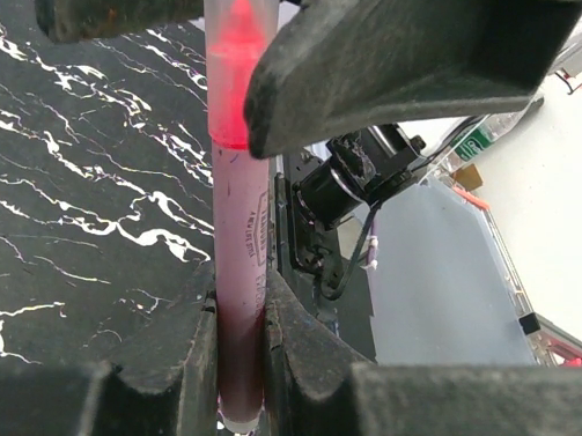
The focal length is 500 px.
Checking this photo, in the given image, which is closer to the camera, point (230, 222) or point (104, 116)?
point (230, 222)

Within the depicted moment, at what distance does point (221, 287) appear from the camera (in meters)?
0.11

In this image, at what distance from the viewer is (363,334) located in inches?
20.49

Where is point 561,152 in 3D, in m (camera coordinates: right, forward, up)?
(1.402, 2.712, 0.344)

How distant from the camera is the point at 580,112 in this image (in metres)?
2.74

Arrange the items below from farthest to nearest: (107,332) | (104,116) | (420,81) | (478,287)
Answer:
(478,287) → (104,116) → (107,332) → (420,81)

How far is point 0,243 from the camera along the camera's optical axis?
305mm

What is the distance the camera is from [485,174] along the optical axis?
295.9 centimetres

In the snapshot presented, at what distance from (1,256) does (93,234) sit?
69mm

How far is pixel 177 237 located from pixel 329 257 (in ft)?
0.61

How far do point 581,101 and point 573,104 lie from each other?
0.05 metres

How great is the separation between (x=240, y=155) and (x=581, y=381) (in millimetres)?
65

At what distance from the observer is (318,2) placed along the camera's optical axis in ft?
0.20

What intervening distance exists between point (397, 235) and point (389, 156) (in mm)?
240

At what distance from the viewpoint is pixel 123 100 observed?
0.47 meters

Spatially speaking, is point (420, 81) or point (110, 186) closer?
point (420, 81)

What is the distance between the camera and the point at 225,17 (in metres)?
0.08

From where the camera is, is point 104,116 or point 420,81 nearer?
point 420,81

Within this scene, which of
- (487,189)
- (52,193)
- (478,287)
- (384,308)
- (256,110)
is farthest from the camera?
(487,189)

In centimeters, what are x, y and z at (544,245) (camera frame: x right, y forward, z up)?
(123.3, 254.8, -13.6)

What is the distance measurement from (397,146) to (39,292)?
13.46 inches

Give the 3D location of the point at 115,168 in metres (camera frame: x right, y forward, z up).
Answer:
(-0.149, 0.412, 0.042)

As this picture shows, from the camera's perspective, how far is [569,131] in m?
2.73
